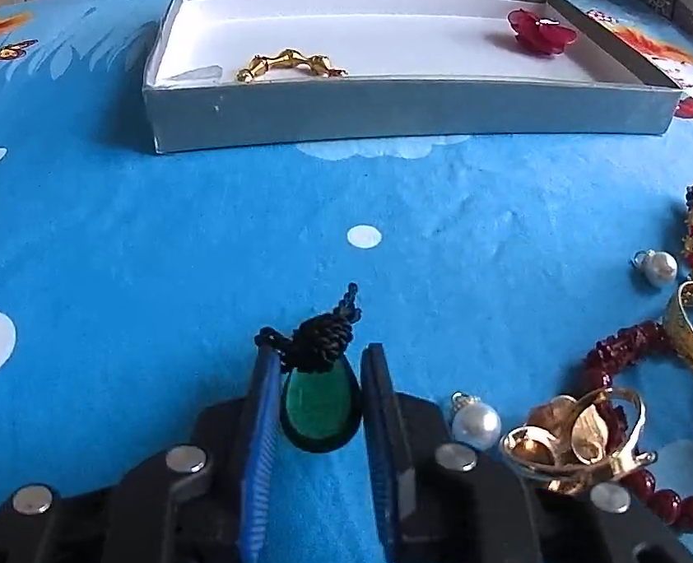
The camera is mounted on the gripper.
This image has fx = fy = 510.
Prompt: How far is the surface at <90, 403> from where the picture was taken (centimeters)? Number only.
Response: 13.7

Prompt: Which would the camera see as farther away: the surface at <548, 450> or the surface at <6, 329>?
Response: surface at <6, 329>

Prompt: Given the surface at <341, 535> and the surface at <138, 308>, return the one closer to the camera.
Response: surface at <341, 535>

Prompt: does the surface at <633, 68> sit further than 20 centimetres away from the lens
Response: yes

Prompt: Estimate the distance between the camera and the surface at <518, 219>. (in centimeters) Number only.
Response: 20.2

